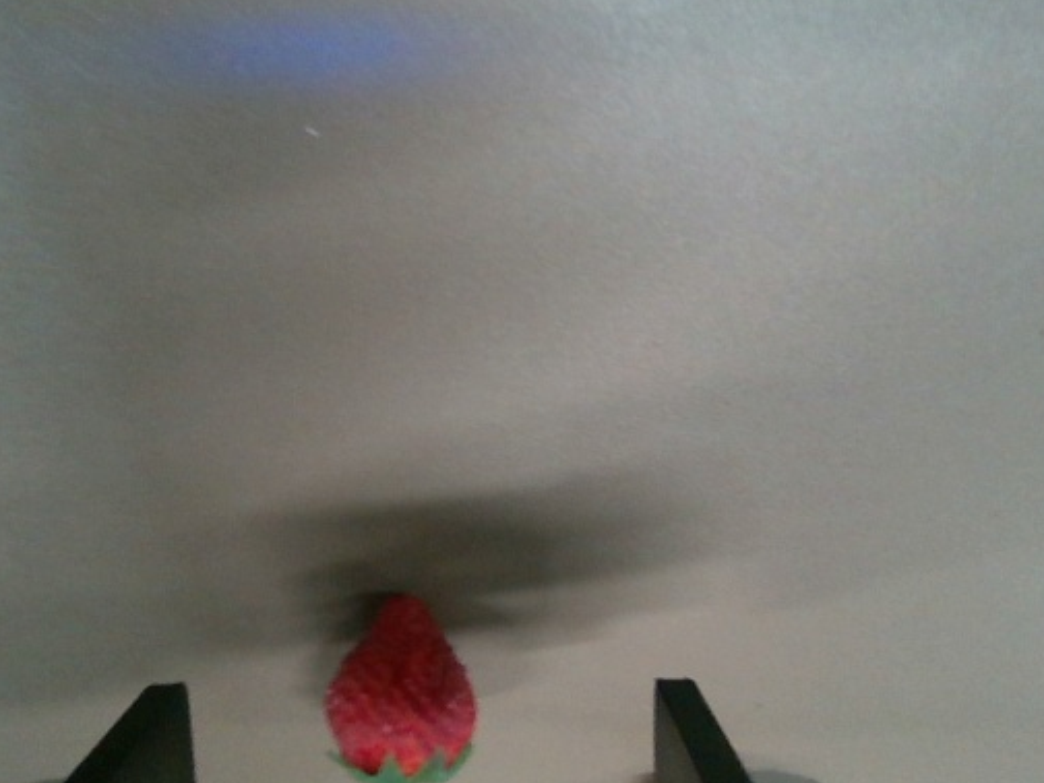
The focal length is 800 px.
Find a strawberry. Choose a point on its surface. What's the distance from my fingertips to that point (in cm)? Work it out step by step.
Where the fingertips would meet: pixel (423, 695), depth ≈ 16.4 cm
Strawberry: pixel (402, 695), depth ≈ 16.0 cm
Ahead = object depth − fingertip depth = 16.0 − 16.4 = -0.4 cm
Right of the fingertips ≈ -0.4 cm
Down from the fingertips ≈ -0.1 cm
Distance = √(ahead² + right² + down²) = √((-0.4)² + (-0.4)² + (-0.1)²) = 0.6 cm
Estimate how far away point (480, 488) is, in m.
0.164
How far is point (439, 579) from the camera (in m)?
0.174
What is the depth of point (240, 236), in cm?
13.6
